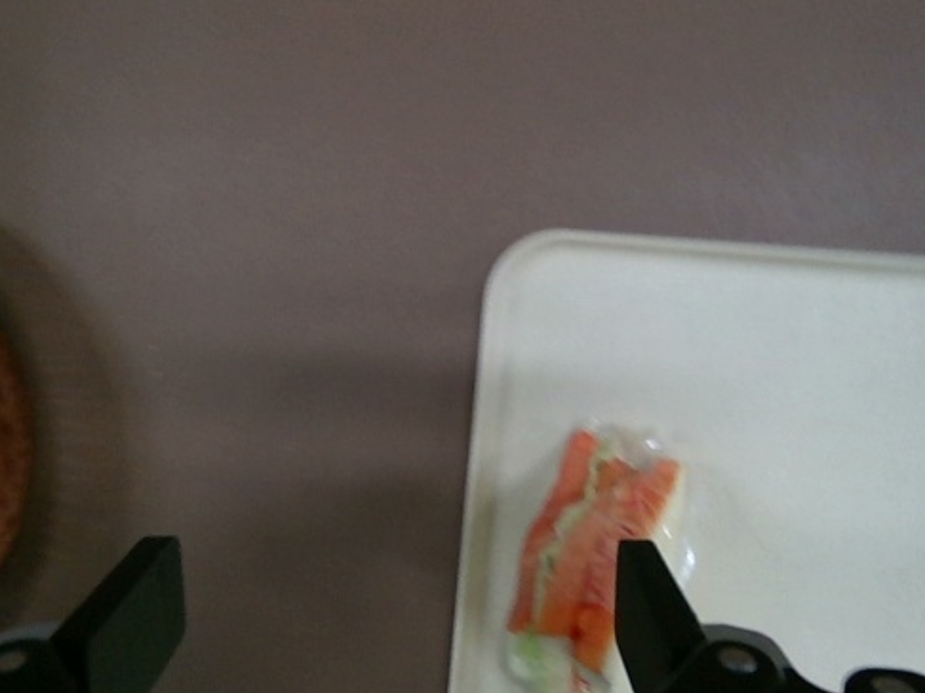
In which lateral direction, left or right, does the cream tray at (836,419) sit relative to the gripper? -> right
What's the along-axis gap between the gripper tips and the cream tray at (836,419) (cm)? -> 14.8
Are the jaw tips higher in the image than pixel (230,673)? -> yes
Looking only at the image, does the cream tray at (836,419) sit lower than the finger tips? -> no
